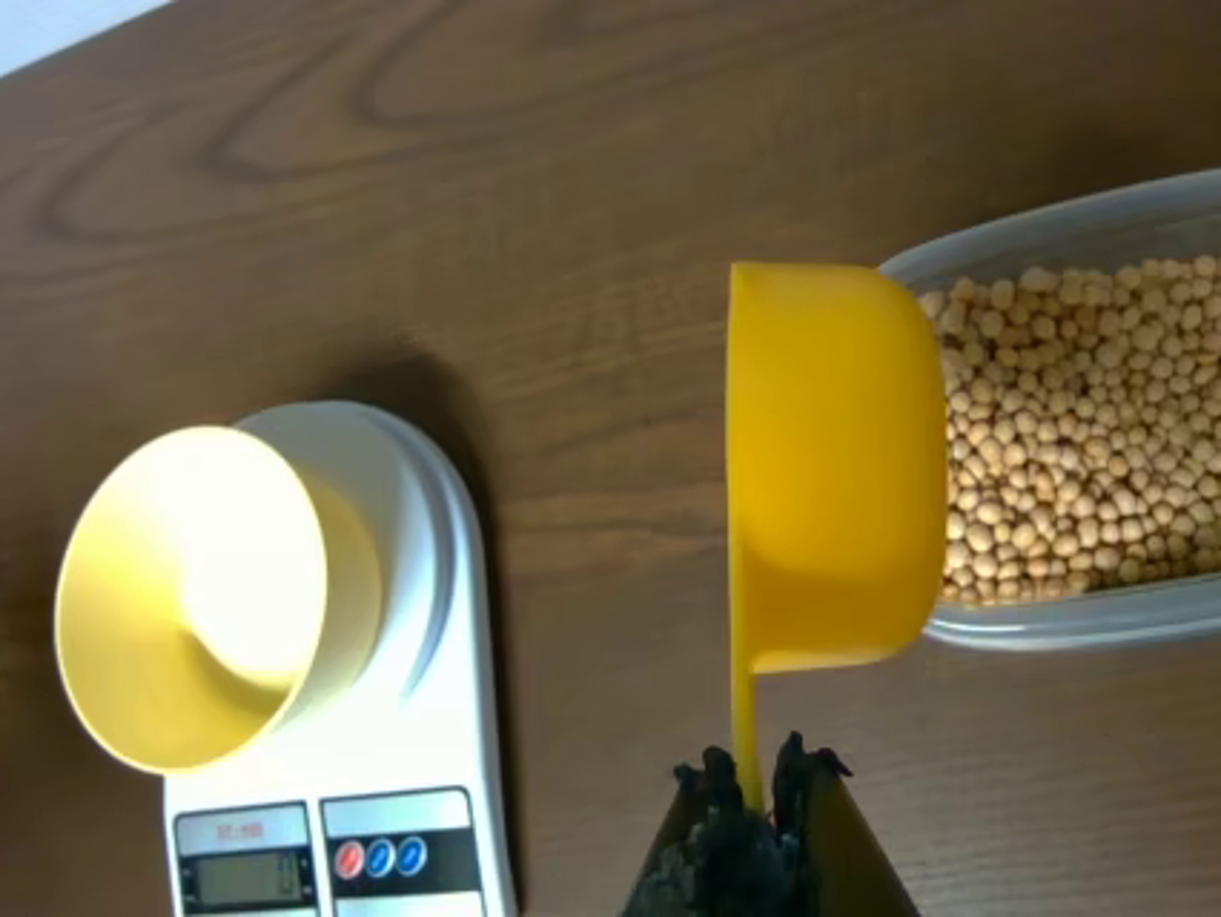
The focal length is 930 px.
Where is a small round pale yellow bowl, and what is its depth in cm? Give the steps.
Location: (216, 597)
Edge pixels: (60, 672), (350, 508)
Size in pixels = √((350 - 60)² + (672 - 508)²) = 333 px
True size ≈ 12.0 cm
Distance from the camera = focal length · true size / size in pixels = 930 · 12.0 / 333 = 33.5 cm
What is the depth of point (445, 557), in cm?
35.1
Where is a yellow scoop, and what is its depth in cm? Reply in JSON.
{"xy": [841, 606], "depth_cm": 10.8}
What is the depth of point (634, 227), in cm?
38.5
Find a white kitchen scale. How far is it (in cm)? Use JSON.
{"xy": [336, 829], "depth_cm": 35.6}
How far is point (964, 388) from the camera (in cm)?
26.9
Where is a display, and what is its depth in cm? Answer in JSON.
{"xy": [247, 875], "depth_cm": 36.8}
